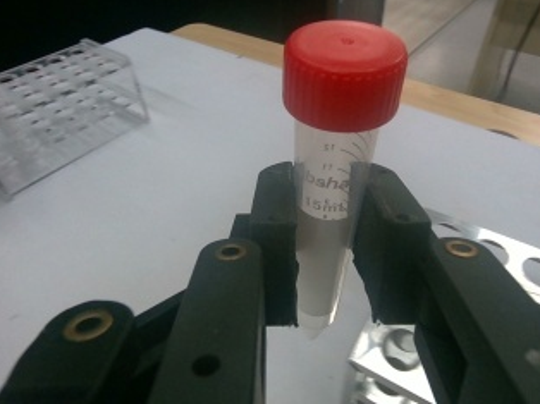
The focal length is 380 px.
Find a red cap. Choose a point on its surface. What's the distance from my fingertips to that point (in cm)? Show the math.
Where the fingertips would meet: at (326, 219), depth ≈ 11.2 cm
Red cap: at (346, 55), depth ≈ 6.3 cm
Ahead = object depth − fingertip depth = 6.3 − 11.2 = -4.9 cm
Right of the fingertips ≈ -0.1 cm
Down from the fingertips ≈ -3.0 cm
Straight-line distance = √(ahead² + right² + down²) = √((-4.9)² + (-0.1)² + (-3.0)²) = 5.7 cm
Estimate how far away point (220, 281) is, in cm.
6.5
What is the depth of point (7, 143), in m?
0.310
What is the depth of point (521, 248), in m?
0.192
